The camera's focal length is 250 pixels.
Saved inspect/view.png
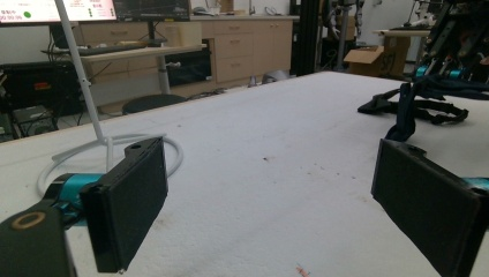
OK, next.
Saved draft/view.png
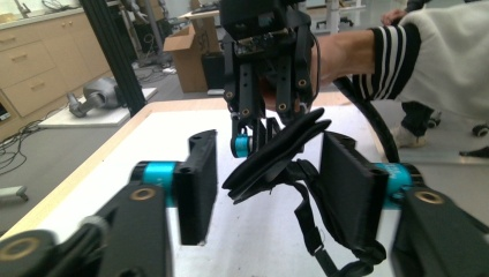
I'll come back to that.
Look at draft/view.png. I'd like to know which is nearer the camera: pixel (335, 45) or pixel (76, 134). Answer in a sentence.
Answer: Weighing pixel (335, 45) against pixel (76, 134) for camera distance, the nearer is pixel (335, 45).
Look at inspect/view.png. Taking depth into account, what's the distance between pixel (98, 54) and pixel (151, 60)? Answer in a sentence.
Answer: The segment joining pixel (98, 54) and pixel (151, 60) has a length of 0.68 meters.
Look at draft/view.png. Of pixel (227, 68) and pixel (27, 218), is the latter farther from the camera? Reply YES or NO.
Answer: YES
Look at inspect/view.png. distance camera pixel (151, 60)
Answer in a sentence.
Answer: The z-distance from the camera to pixel (151, 60) is 1.92 meters.
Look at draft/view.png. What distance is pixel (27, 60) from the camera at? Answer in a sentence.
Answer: Seen from the camera, pixel (27, 60) lies at a depth of 2.39 meters.
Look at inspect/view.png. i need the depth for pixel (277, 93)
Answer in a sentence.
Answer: Measured from the camera, pixel (277, 93) is 0.51 meters away.
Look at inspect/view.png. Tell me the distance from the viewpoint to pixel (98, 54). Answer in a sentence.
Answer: The camera sees pixel (98, 54) at a depth of 1.26 meters.
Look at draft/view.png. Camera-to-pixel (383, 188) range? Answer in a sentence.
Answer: The depth of pixel (383, 188) is 0.07 meters.
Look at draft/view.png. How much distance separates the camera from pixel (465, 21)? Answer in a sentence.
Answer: Looking through the camera, pixel (465, 21) is about 0.25 meters away.
